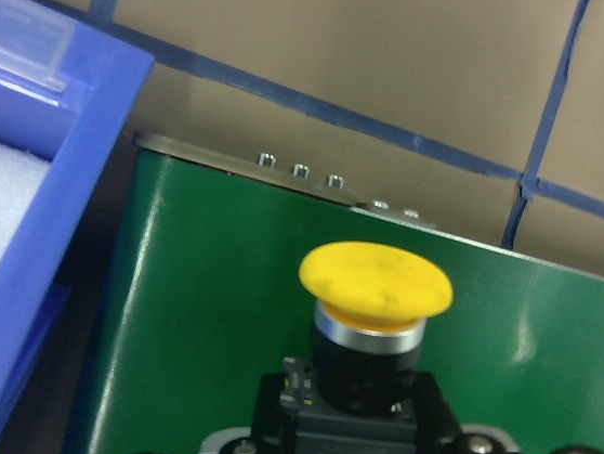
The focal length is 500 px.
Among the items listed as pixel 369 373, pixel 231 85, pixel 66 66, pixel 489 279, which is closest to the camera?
pixel 369 373

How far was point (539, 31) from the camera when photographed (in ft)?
0.945

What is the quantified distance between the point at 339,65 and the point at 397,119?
43 millimetres

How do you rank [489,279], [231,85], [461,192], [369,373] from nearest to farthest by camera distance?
1. [369,373]
2. [489,279]
3. [231,85]
4. [461,192]

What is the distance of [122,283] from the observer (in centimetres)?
17.0

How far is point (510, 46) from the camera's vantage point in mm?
283

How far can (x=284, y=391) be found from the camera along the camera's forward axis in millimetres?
141

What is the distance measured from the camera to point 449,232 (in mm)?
287

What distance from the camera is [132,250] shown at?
17.0cm

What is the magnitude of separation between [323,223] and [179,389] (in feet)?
0.256

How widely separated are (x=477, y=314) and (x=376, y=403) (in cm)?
9.5

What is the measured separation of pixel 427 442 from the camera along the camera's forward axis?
131mm

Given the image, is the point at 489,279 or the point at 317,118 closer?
the point at 489,279

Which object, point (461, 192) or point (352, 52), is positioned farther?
point (461, 192)

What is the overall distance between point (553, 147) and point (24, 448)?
0.324m

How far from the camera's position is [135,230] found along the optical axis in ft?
0.556

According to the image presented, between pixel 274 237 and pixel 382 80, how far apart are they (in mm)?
126

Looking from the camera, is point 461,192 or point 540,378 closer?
point 540,378

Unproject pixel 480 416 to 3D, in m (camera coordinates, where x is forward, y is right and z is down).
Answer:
(0.221, 0.078, 0.083)

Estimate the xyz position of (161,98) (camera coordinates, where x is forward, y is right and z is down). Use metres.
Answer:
(0.232, -0.065, -0.060)

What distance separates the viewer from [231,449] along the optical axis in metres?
0.112

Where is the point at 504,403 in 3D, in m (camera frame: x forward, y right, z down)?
(0.225, 0.091, 0.079)
